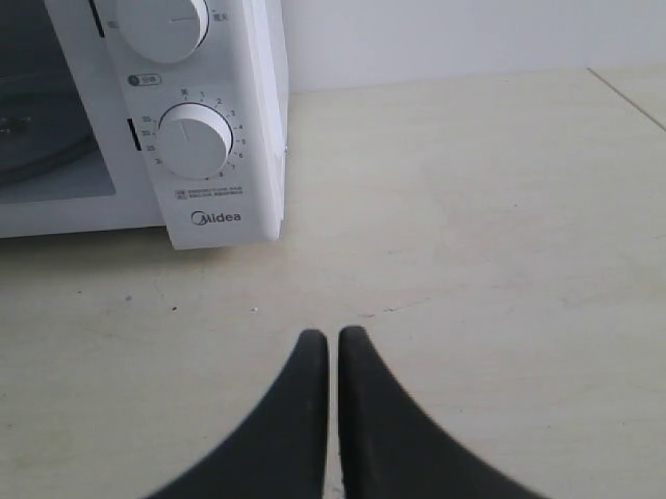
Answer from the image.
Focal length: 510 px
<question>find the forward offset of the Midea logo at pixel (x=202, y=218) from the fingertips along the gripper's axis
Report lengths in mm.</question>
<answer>247 mm.</answer>
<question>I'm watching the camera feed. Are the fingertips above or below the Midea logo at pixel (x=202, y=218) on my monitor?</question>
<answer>Below.</answer>
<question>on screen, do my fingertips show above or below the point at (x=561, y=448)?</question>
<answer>Above.</answer>
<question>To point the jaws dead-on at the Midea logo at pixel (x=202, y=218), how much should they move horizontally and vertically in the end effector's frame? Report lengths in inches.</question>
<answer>3.6 in to the left; 1.9 in down.</answer>
